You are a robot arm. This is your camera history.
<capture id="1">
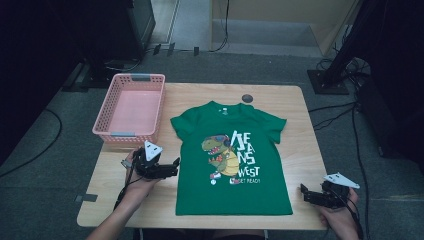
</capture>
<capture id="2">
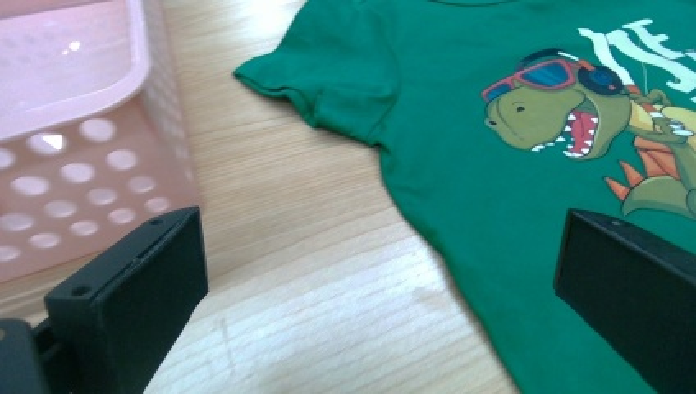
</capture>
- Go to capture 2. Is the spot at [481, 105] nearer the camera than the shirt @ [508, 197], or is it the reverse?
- The shirt @ [508, 197].
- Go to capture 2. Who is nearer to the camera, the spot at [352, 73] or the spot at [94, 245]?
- The spot at [94, 245].
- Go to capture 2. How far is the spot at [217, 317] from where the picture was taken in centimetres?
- Roughly 15.0 cm.
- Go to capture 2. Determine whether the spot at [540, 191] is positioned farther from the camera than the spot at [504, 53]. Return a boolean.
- False
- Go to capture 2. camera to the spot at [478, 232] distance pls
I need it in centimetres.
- Roughly 16.9 cm.
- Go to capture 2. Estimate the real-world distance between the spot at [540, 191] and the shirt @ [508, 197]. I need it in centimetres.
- Roughly 1.9 cm.
